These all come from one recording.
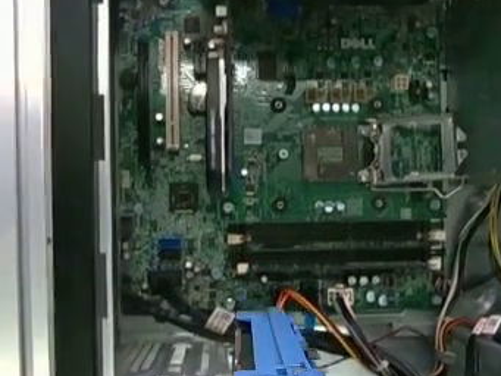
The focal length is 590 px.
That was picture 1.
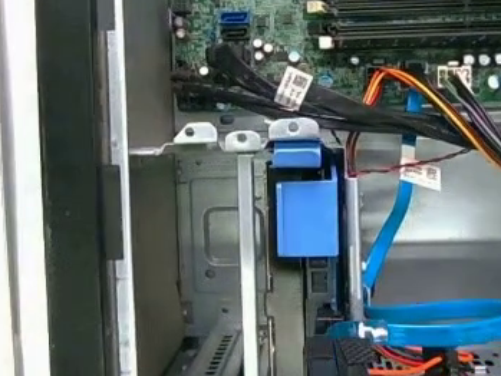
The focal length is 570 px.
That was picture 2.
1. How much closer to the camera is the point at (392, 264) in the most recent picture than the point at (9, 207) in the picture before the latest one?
9.2 cm.
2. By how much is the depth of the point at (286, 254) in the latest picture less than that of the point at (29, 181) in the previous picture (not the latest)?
24.8 cm.
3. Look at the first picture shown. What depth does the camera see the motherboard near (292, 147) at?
Approx. 44.0 cm.
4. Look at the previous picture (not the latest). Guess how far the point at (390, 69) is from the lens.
Approx. 44.8 cm.
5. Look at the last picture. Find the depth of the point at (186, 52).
Approx. 33.4 cm.
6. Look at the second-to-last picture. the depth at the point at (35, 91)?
Approx. 45.2 cm.
